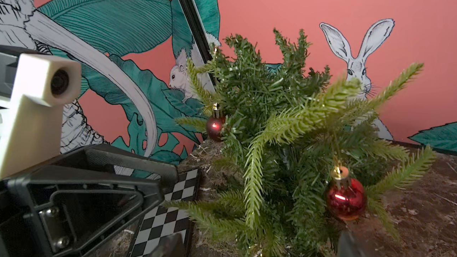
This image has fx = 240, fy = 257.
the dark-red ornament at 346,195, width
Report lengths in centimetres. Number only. 2.5
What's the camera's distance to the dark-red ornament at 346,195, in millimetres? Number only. 156
